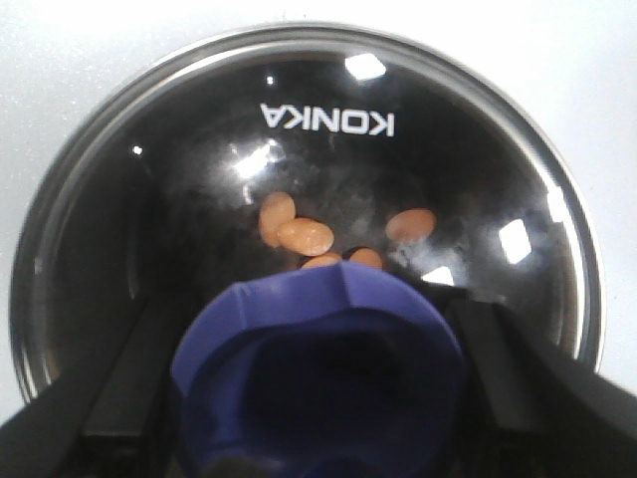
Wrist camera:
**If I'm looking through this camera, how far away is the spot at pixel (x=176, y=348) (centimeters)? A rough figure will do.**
9 cm

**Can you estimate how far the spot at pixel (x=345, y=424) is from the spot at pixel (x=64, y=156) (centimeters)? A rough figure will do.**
11 cm

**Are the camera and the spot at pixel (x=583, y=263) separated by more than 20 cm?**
no

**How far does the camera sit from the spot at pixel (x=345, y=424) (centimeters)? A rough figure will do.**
10 cm

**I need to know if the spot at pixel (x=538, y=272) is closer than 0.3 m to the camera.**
yes

